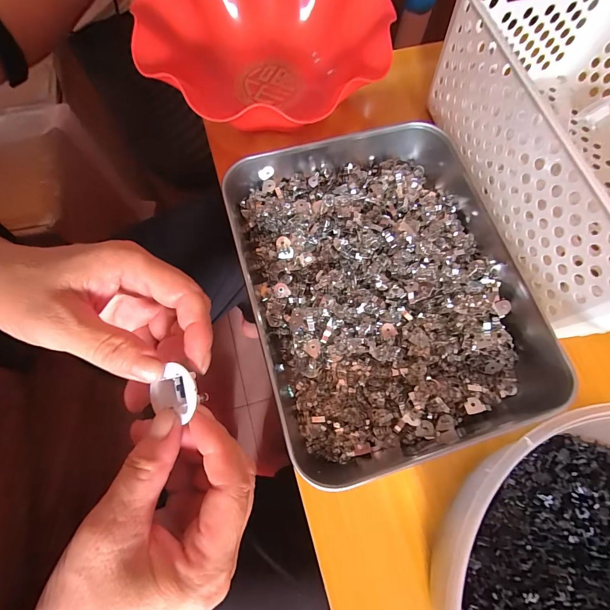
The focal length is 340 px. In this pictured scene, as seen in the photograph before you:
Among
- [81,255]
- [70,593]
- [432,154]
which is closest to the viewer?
[70,593]

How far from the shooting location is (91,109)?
0.604 meters

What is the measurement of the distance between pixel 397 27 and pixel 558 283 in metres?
0.644

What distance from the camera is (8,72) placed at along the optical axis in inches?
14.25

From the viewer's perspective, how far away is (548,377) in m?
0.244

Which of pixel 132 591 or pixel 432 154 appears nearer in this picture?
pixel 132 591

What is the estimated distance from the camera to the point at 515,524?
222 mm

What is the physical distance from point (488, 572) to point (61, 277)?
0.975 feet

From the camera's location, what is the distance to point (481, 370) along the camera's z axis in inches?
10.17

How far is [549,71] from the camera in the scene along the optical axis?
37.2 cm

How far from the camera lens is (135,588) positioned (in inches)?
5.53

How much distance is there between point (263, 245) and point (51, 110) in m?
0.372

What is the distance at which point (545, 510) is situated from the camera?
0.741 feet

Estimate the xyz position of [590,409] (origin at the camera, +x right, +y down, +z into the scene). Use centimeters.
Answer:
(16.0, 5.8, 19.0)

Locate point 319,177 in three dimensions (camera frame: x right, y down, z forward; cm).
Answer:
(1.3, -11.5, 30.7)

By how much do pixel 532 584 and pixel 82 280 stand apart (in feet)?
1.048

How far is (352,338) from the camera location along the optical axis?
267mm

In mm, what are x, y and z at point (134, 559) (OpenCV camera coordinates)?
(-73, 109, 145)

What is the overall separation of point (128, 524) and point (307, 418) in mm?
126

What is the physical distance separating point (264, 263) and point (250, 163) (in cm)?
8.4

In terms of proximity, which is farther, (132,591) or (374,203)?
(374,203)

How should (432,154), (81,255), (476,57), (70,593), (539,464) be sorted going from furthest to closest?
1. (432,154)
2. (476,57)
3. (539,464)
4. (81,255)
5. (70,593)
